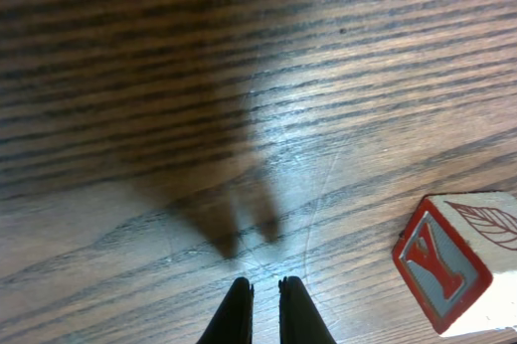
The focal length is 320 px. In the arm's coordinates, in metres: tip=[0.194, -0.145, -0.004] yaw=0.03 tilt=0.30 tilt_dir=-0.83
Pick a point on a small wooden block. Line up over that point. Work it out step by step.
Small wooden block: pixel (487, 266)
Where the gripper would land: (253, 266)
Gap right in the image ≈ 0.054 m
Gap up in the image ≈ 0.021 m
Image right, in the arm's axes = (cos(yaw), sin(yaw)) = (cos(0.03), sin(0.03)) = (1.000, 0.030)
Image up, in the arm's axes = (-sin(yaw), cos(yaw)) = (-0.030, 1.000)
Move = gap right × image right + gap up × image up = 0.054 × (1.000, 0.030) + 0.021 × (-0.030, 1.000) = (0.053, 0.023) m
Goal = tip + move = (0.194, -0.145) + (0.053, 0.023) = (0.247, -0.122) m
Length of the move = √(0.053² + 0.023²) = 0.058 m
Already lined up (within 0.02 m)? 0.058 ≥ 0.02, so no
